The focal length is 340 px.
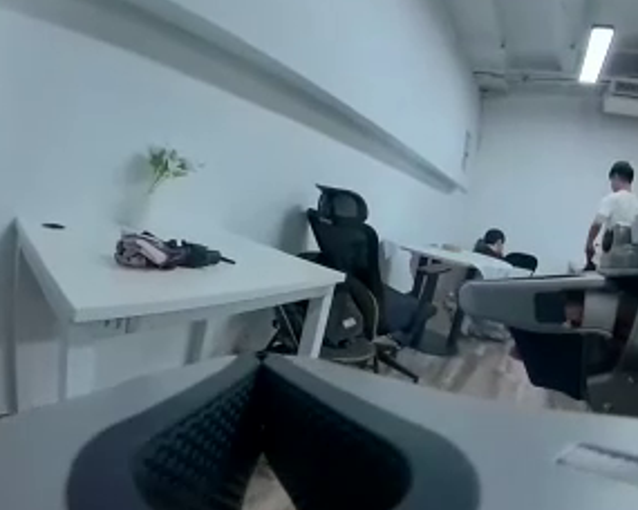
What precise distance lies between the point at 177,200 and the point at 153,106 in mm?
356

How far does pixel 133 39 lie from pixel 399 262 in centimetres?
271.6

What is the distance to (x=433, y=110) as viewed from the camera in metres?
2.840

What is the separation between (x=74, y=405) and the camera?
70mm

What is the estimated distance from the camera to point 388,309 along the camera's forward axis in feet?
5.799

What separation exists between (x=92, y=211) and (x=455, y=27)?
156.49 inches

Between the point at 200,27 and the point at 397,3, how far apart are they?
1.673 m

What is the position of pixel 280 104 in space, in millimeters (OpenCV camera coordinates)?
(-164, -703, 1459)

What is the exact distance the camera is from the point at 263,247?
47.64 inches

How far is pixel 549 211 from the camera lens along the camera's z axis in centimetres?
428.1

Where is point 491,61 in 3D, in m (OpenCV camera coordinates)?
(2.310, -2.358, 3.746)

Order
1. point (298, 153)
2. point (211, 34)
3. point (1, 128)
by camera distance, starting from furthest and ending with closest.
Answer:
point (298, 153) > point (211, 34) > point (1, 128)

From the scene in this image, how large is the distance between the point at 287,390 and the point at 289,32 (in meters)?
1.428

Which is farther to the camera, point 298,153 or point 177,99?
point 298,153

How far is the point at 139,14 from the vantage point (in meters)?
0.800

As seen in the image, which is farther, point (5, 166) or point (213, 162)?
point (213, 162)

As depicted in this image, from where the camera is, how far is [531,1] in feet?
8.625

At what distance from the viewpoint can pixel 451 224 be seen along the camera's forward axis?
4.840m

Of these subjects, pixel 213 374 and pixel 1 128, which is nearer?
pixel 213 374

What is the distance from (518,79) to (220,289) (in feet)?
16.731

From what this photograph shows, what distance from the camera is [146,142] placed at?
978 millimetres

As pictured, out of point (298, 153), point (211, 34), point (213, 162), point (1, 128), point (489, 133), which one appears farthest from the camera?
point (489, 133)

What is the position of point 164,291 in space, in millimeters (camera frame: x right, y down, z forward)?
(-276, 74, 576)
